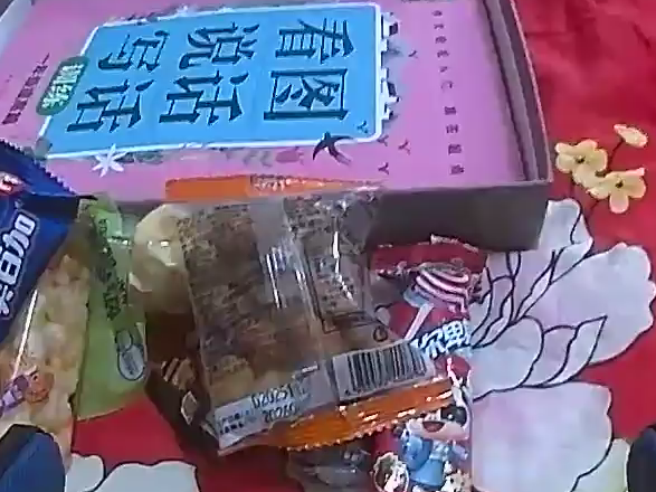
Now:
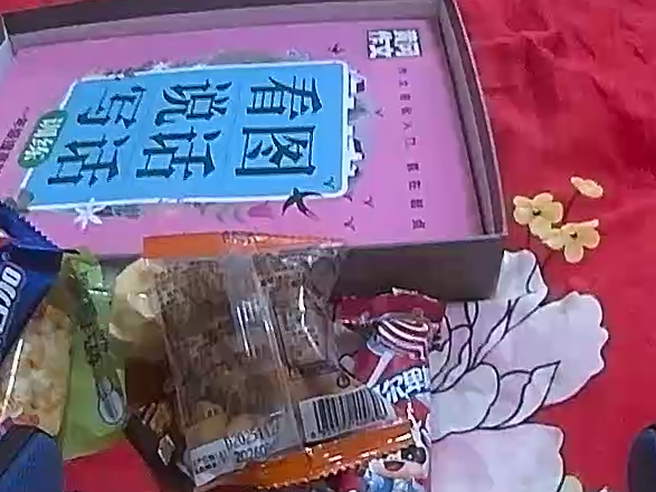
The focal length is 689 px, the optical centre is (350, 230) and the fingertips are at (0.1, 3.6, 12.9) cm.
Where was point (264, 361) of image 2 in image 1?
[295, 313]
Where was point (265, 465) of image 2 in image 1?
[295, 425]
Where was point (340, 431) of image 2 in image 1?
[375, 388]
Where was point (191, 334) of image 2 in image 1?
[217, 284]
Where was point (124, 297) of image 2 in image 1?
[145, 246]
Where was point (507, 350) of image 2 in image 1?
[552, 304]
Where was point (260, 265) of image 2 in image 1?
[291, 209]
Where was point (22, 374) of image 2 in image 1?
[37, 328]
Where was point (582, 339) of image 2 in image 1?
[630, 293]
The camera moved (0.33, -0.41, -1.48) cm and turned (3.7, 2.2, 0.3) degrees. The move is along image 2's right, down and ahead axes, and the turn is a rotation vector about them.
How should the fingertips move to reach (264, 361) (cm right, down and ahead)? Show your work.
Same point in image 1: (295, 313)
Lens distortion: small
Without the rotation = (295, 313) rotated by (-3.7, -2.2, -0.3) degrees = (268, 359)
Shift in x = 268 − 264 = 4 px, too small to triangulate
Estimated depth ≈ 19.7 cm
Right of the camera = (x − centre x) × depth ÷ focal length = (264 − 350) × 19.7 ÷ 689 = -2.5 cm
Down from the camera = (y − centre y) × depth ÷ focal length = (361 − 230) × 19.7 ÷ 689 = 3.7 cm
From the fingertips = (right, down, depth) − fingertips = (-2.5, 3.7, 19.7) − (0.1, 3.6, 12.9) = (-2.6, 0.1, 6.8) cm
Would the fingertips close on that exact spot? no
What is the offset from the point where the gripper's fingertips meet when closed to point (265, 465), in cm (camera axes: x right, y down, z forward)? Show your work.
Same point in image 1: (295, 425)
Lens distortion: too large to triangulate
Estimated depth ≈ 19.6 cm
Right of the camera ≈ -2.5 cm
Down from the camera ≈ 7.0 cm
From the fingertips = (right, down, depth) − fingertips = (-2.5, 7.0, 19.6) − (0.1, 3.6, 12.9) = (-2.6, 3.4, 6.7) cm
Would the fingertips close on that exact spot? no
